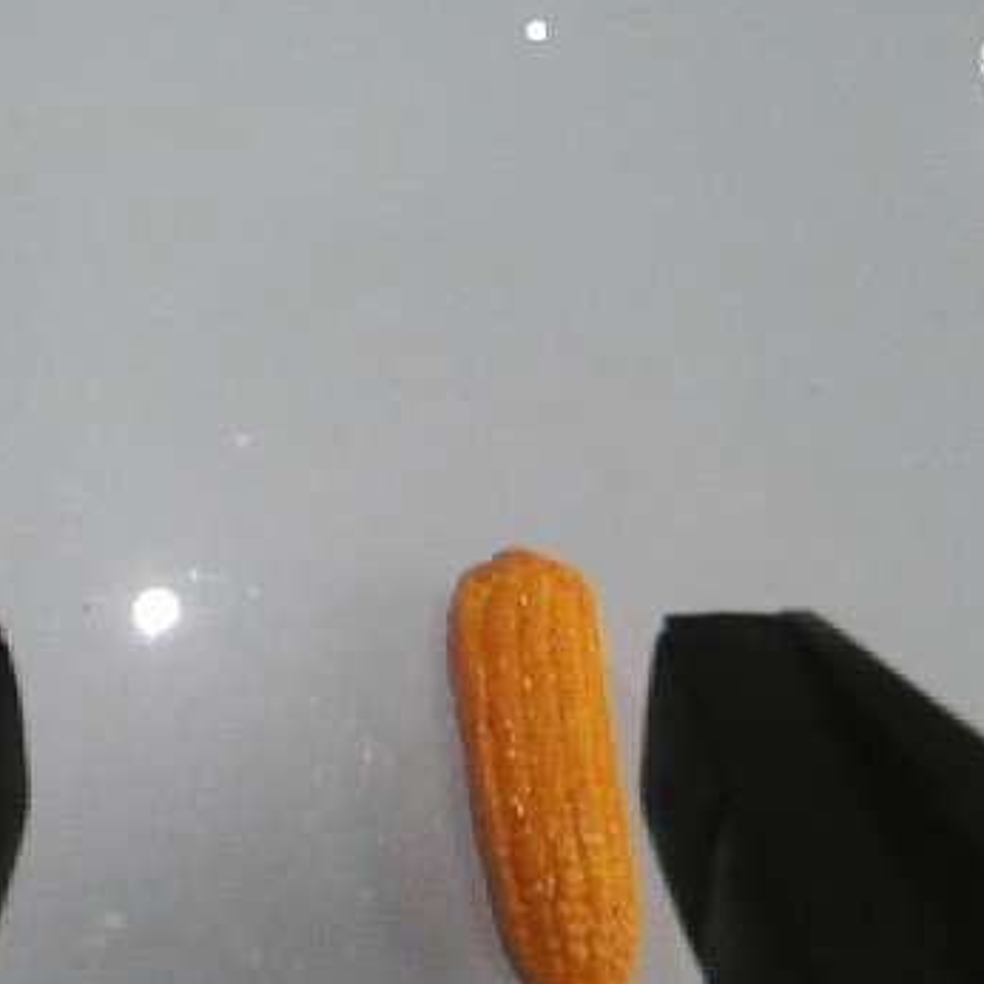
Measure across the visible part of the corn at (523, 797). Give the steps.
True span ≈ 4.1 cm
Edges: (469, 806), (618, 783)
Span in the image = sqrt((618 - 469)^2 + (806 - 783)^2) = 151 px
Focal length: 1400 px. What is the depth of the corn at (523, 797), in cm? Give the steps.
Distance from the camera = focal length * true span / span in the image = 1400 * 4.1 / 151 = 38.0 cm
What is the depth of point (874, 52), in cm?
61.9
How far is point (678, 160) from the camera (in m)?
0.592
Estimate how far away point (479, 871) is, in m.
0.411
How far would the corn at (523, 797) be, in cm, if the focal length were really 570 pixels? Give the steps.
Distance from the camera = focal length * true span / span in the image = 570 * 4.1 / 151 = 15.5 cm
